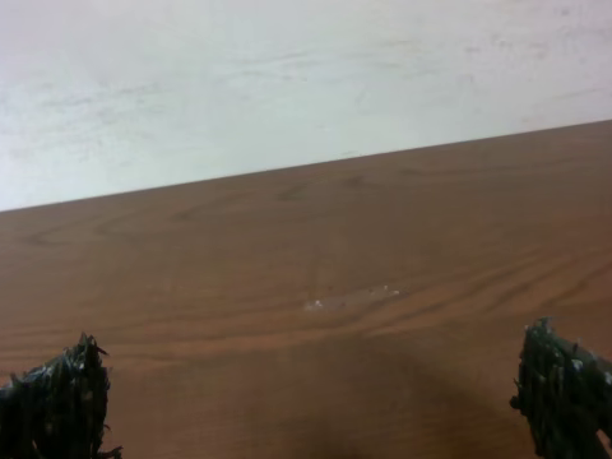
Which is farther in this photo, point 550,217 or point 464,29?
point 464,29

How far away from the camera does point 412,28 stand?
1.769 ft

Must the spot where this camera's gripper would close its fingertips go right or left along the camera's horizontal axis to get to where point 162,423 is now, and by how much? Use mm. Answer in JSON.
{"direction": "left", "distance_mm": 97}

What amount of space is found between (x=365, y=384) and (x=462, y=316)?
10.1 cm

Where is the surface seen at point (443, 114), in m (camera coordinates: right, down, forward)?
(0.200, -0.168, 0.602)

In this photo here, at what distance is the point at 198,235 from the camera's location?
488 millimetres

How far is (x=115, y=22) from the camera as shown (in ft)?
1.655

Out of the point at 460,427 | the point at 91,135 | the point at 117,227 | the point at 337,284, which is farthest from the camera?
the point at 91,135

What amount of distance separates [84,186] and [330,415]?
518mm

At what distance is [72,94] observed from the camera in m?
0.542

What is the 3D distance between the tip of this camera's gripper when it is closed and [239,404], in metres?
0.216

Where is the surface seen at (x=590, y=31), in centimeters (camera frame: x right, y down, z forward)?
(39.0, -27.2, 56.1)

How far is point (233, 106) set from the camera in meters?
0.570

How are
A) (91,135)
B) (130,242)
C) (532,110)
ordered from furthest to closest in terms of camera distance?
(532,110)
(91,135)
(130,242)

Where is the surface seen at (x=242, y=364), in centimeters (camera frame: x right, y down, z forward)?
(-4.8, 10.3, 31.7)

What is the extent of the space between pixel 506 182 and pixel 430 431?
13.87 inches

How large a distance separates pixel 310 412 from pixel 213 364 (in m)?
0.089

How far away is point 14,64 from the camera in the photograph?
51.7 cm

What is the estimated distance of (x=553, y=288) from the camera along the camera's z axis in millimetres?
344

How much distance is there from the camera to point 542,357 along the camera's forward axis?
0.087 meters

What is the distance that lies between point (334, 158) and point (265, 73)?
0.519 feet

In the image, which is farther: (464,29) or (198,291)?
(464,29)

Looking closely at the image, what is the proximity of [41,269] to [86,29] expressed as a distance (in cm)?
29.8

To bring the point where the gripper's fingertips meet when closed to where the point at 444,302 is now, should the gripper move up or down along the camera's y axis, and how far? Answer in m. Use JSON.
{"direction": "down", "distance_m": 0.027}

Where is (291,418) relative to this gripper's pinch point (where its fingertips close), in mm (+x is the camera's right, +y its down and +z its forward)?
(-9, 91, 179)

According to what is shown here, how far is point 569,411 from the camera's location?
8.1 centimetres

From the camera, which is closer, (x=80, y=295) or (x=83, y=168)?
(x=80, y=295)
